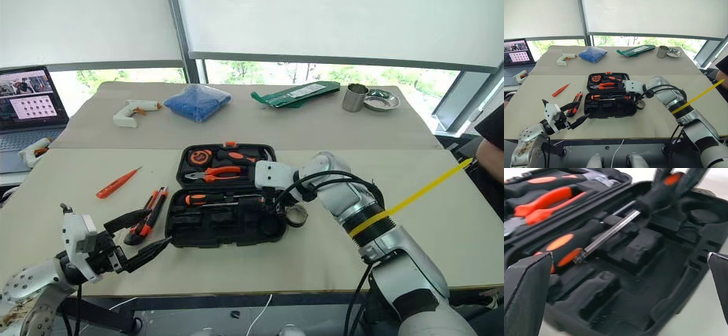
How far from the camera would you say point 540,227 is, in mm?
221 mm
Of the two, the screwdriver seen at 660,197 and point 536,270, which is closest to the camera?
Point 536,270
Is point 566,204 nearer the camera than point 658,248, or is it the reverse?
Point 658,248
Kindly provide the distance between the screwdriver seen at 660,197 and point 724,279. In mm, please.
179 mm
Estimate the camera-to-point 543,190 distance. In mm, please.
297 mm
